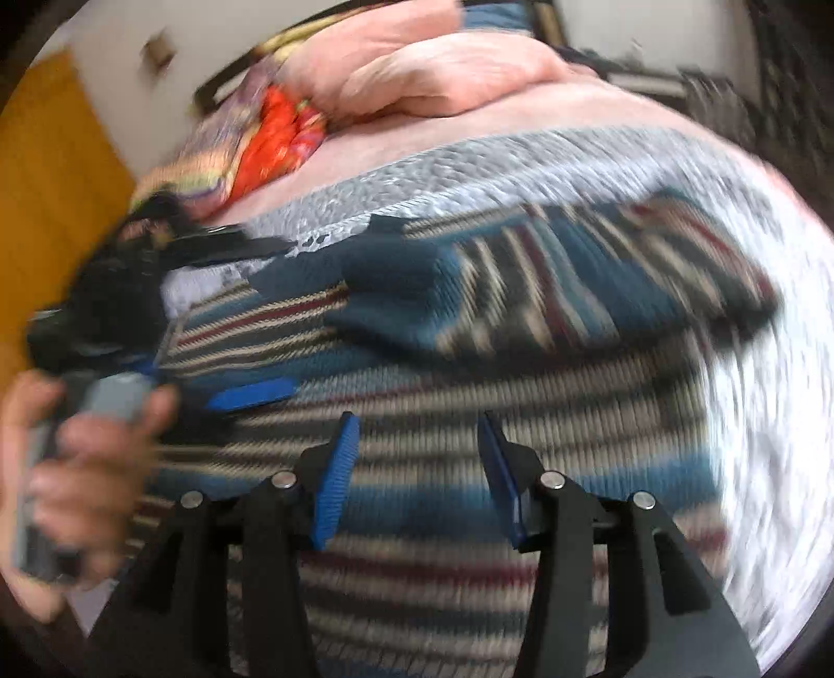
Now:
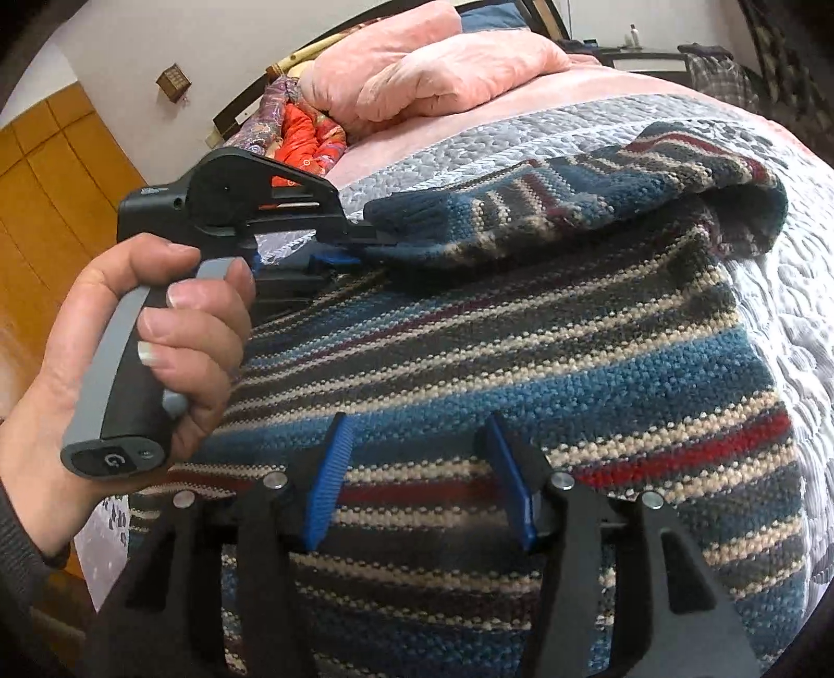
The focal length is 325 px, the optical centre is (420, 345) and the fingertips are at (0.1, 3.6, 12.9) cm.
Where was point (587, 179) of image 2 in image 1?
[589, 256]
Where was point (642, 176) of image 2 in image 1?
[654, 288]
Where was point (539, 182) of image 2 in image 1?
[536, 248]
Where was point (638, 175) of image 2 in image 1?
[649, 283]
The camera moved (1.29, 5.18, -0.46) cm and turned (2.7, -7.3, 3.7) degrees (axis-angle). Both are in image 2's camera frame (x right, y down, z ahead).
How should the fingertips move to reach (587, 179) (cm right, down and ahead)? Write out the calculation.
In image 1: (589, 256)
Lens distortion: too large to triangulate
Depth by eye ≈ 17.0 cm
Right of the camera ≈ 10.8 cm
Down from the camera ≈ -10.8 cm
Offset = (right, down, depth) − fingertips = (10.8, -10.8, 17.0) − (0.1, 3.6, 12.9) = (10.7, -14.4, 4.1) cm
Between the fingers? no
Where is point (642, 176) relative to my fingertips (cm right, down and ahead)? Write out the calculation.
In image 1: (654, 288)
Lens distortion: too large to triangulate
Depth by eye ≈ 13.4 cm
Right of the camera ≈ 12.8 cm
Down from the camera ≈ -9.7 cm
Offset = (right, down, depth) − fingertips = (12.8, -9.7, 13.4) − (0.1, 3.6, 12.9) = (12.7, -13.3, 0.5) cm
Between the fingers? no
